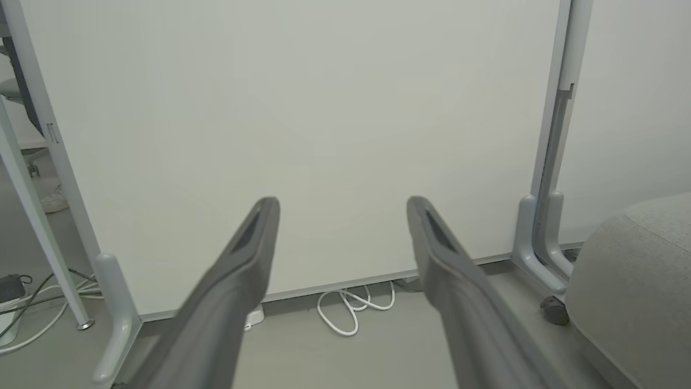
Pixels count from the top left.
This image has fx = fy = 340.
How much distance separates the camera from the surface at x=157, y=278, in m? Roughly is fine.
Roughly 0.73 m from the viewpoint.
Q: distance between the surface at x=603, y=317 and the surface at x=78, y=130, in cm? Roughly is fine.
94 cm
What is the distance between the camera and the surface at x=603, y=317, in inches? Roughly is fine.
It's about 21 in away.
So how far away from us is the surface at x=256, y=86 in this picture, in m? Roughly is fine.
The depth is 0.60 m.
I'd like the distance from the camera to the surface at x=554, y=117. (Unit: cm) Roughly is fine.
Roughly 74 cm.
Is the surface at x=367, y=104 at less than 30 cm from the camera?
no
